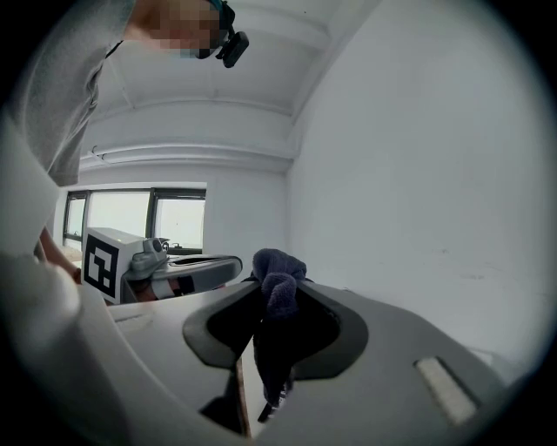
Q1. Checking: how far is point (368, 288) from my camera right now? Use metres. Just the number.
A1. 0.546

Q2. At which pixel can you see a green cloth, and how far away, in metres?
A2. no green cloth in view

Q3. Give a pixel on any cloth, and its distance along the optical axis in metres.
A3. (277, 266), 0.109 meters

